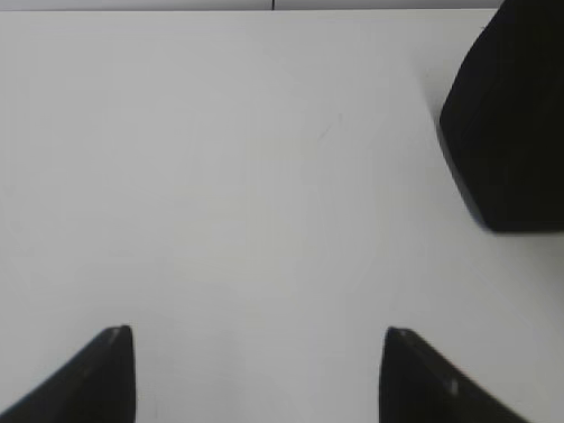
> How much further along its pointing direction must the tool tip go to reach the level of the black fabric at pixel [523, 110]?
30.5 centimetres
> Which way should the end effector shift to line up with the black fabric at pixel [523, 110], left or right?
right
